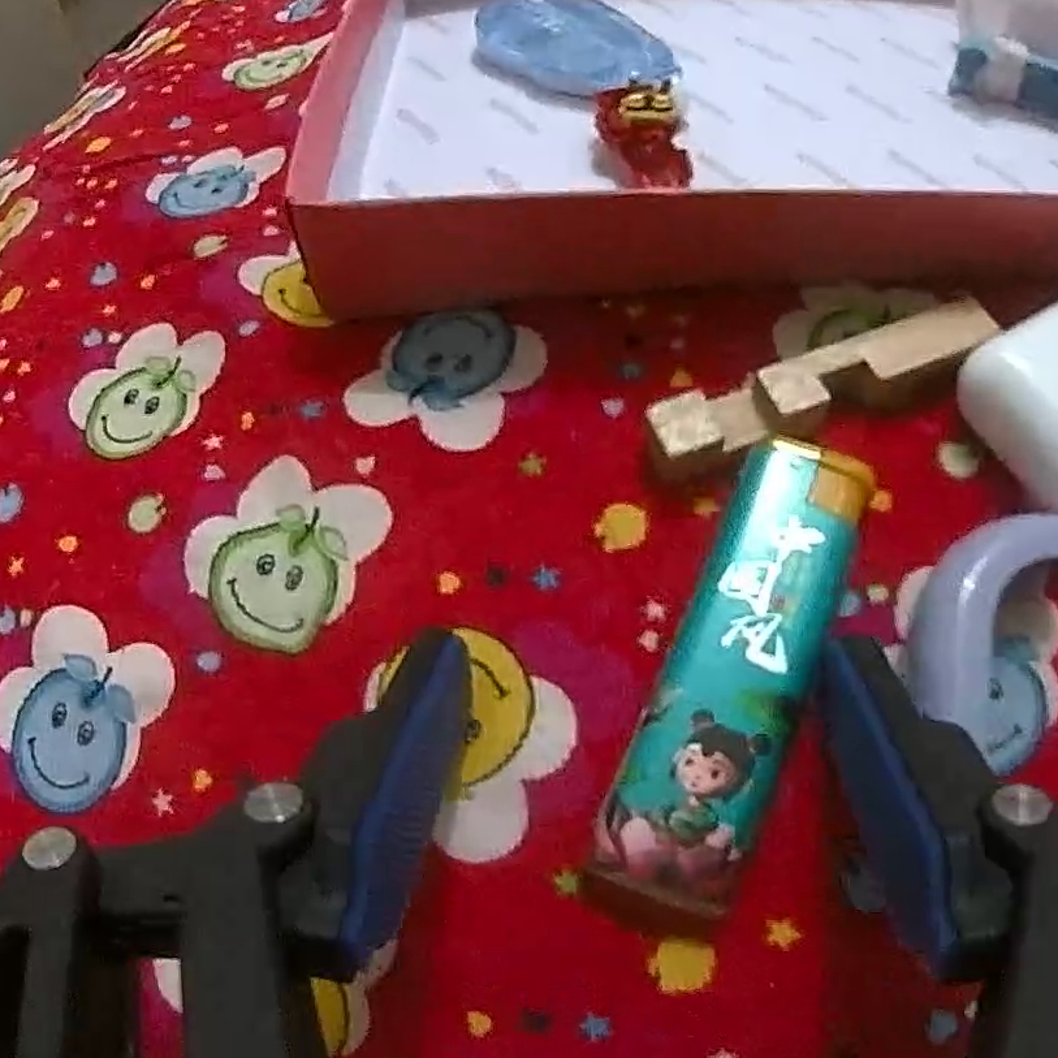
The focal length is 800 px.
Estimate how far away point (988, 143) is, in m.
0.207
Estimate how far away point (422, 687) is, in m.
0.098
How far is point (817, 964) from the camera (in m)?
0.098
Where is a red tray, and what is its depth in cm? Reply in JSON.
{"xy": [804, 232], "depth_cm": 15.3}
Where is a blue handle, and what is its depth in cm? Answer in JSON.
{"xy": [1052, 76], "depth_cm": 20.8}
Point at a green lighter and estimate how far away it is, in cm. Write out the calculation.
Pixel: (739, 674)
Edge pixels: (669, 652), (800, 706)
Size in the image = sqrt((800 - 669)**2 + (706 - 652)**2) = 142 px
True size ~ 2.2 cm
Depth = focal length * true size / size in the image = 800 * 2.2 / 142 = 12.4 cm
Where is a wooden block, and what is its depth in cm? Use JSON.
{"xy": [804, 388], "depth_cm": 14.3}
